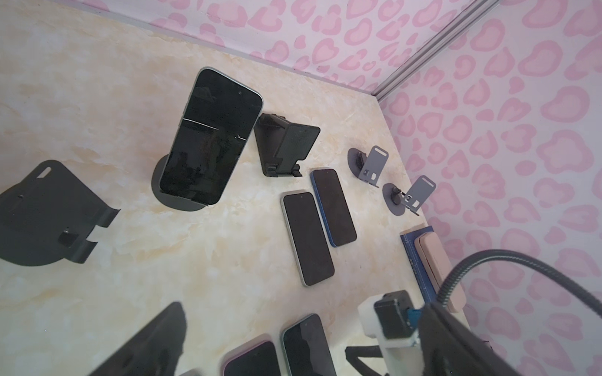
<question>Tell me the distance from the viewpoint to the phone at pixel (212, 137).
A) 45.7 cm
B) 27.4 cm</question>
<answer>B</answer>
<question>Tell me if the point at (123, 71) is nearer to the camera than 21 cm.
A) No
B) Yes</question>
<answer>A</answer>
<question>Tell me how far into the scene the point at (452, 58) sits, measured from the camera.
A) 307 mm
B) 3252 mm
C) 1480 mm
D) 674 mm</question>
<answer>D</answer>
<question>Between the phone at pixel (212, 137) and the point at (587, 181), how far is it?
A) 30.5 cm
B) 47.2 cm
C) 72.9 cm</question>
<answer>C</answer>
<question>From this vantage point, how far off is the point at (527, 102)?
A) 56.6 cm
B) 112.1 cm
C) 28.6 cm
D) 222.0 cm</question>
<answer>A</answer>
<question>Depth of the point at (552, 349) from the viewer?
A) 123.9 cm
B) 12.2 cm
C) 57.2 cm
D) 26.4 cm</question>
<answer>C</answer>
